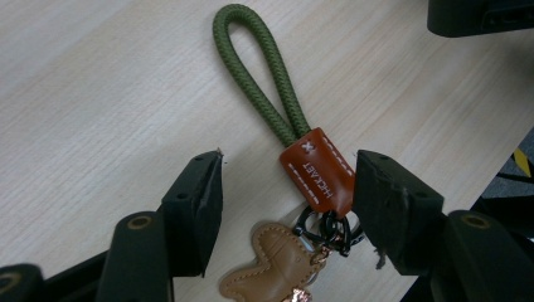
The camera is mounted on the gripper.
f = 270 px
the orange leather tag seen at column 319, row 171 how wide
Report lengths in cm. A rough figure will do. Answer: 2 centimeters
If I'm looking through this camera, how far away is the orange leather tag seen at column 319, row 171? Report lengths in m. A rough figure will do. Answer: 0.12 meters
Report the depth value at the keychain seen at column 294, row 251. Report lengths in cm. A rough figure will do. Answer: 12 centimeters
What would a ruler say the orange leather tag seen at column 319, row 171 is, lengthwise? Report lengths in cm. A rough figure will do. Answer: 4 centimeters
